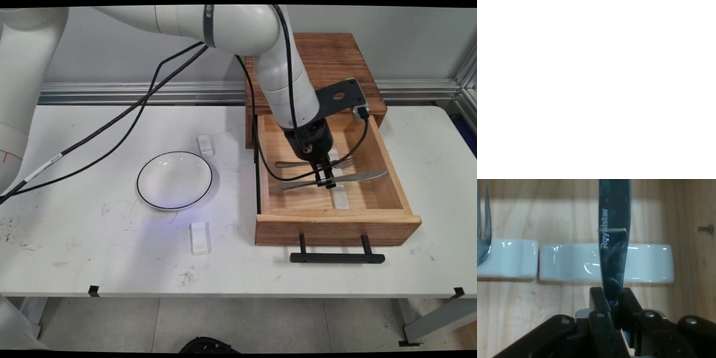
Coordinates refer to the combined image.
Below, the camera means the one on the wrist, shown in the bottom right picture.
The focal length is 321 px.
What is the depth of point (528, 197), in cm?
28.9
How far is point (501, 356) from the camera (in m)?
0.107
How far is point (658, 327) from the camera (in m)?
0.125
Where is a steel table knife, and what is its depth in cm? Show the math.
Position in the image: (612, 210)
Edges: (599, 210), (630, 210)
Span in the image = 630 - 599 = 31 px
Physical span ≈ 1.6 cm
Depth = focal length · physical span / span in the image = 321 · 1.6 / 31 = 16.6 cm
